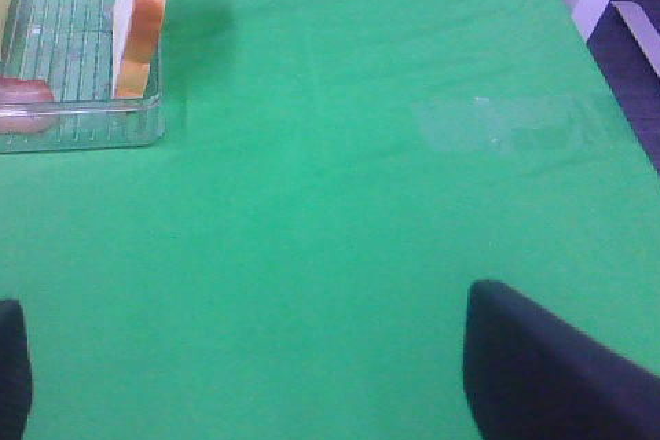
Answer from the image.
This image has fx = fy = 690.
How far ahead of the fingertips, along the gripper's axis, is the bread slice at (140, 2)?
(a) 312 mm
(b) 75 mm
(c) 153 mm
a
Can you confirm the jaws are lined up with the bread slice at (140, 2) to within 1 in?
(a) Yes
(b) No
b
